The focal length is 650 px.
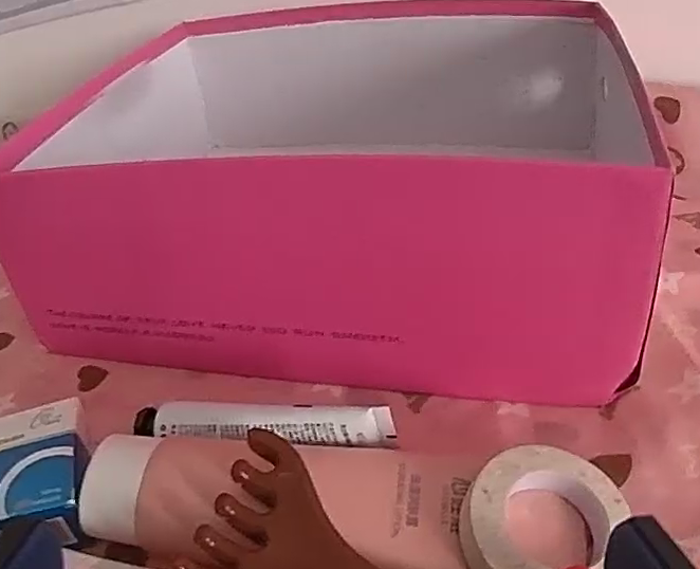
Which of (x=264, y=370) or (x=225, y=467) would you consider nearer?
(x=225, y=467)

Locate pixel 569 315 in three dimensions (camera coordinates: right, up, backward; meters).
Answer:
(0.077, -0.010, -0.220)

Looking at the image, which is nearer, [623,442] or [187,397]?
[623,442]

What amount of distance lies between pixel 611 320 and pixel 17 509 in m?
0.22

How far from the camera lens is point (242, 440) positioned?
8.76 inches

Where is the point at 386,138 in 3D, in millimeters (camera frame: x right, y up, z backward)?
(26, 105, -456)

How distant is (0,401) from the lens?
0.947 ft

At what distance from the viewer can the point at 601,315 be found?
0.22 meters

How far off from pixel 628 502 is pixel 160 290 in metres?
0.20

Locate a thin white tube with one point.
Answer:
(273, 424)

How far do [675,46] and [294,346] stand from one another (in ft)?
1.11

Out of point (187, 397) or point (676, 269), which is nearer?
point (187, 397)

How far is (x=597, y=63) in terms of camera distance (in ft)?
1.24

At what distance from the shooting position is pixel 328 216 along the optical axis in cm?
22.2

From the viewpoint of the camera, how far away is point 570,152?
16.55 inches

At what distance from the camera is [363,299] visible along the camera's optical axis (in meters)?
0.24

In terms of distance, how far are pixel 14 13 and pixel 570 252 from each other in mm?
544

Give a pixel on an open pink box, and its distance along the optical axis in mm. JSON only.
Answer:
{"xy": [336, 267], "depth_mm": 234}

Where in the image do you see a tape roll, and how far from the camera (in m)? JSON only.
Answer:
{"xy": [541, 521], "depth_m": 0.192}

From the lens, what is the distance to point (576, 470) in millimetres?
200
